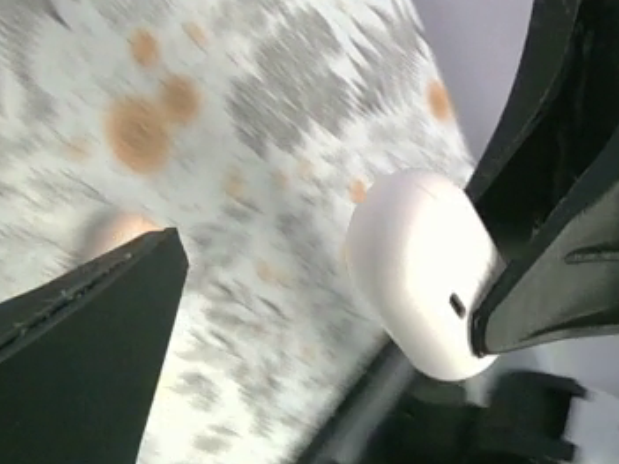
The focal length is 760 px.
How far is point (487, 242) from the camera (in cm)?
20.6
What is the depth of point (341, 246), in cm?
59.1
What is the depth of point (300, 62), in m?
0.588
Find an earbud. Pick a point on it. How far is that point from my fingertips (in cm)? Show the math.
Where the fingertips would meet: pixel (401, 250), depth ≈ 14.9 cm
Earbud: pixel (422, 253), depth ≈ 18.6 cm
Ahead = object depth - fingertip depth = 18.6 - 14.9 = 3.7 cm
Right of the fingertips ≈ 0.5 cm
Down from the fingertips ≈ 0.5 cm
Distance = √(ahead² + right² + down²) = √(3.7² + 0.5² + 0.5²) = 3.8 cm
